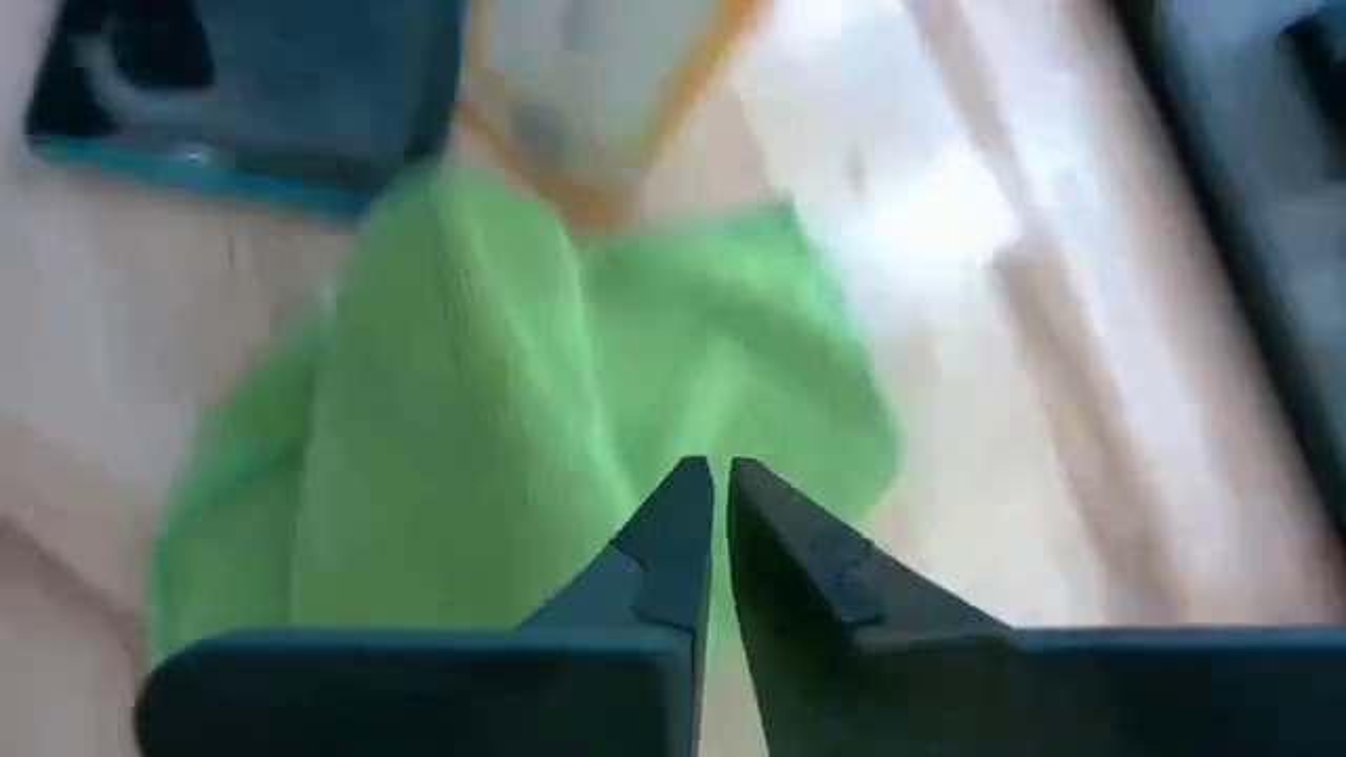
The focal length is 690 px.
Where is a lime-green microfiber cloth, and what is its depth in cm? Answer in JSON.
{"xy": [470, 381], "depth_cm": 17.3}
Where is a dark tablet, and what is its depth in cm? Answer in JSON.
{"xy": [274, 101], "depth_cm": 21.9}
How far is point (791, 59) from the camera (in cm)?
29.5
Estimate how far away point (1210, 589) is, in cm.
33.2
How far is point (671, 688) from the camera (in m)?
0.036
